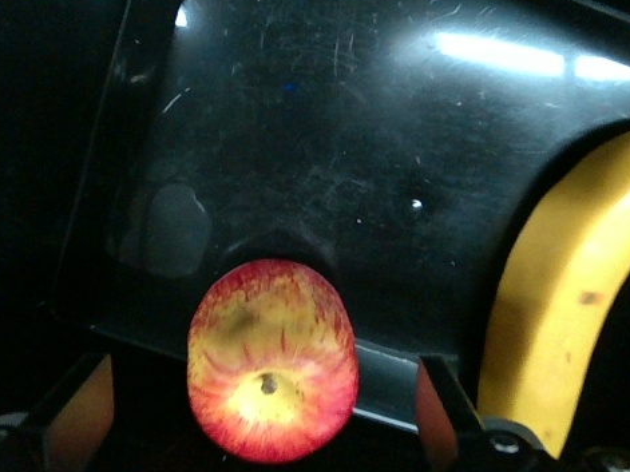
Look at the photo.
Left or right: which way does the apple travel to reach the curved yellow banana in this shot?
A) right B) left

A

To get to the apple, does the curved yellow banana need to travel up or down in the frame?
A) up B) down

B

